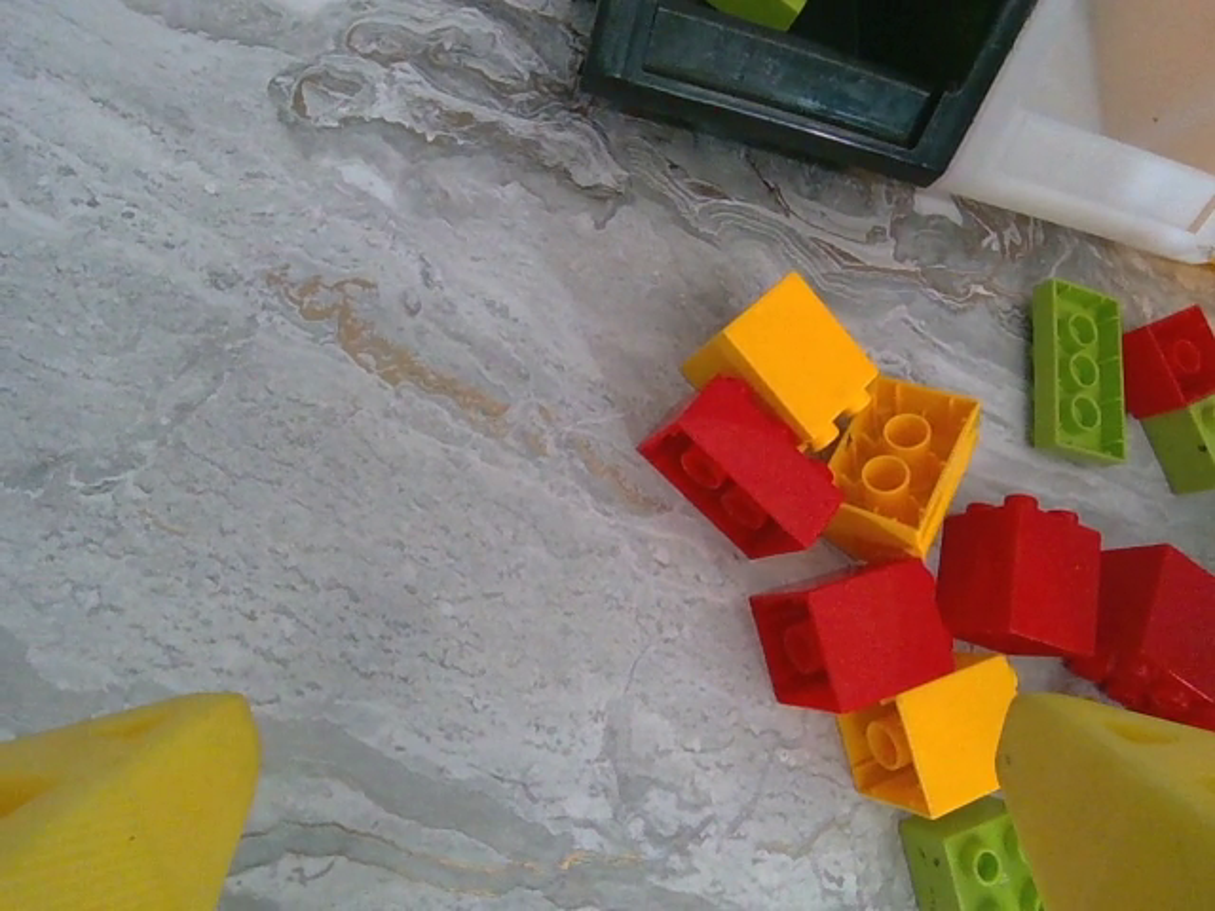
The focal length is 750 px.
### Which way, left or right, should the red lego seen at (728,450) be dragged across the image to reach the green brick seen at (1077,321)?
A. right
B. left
A.

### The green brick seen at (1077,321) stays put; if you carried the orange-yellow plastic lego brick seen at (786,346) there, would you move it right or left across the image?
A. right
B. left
A.

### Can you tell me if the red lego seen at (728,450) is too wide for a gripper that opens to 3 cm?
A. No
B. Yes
B.

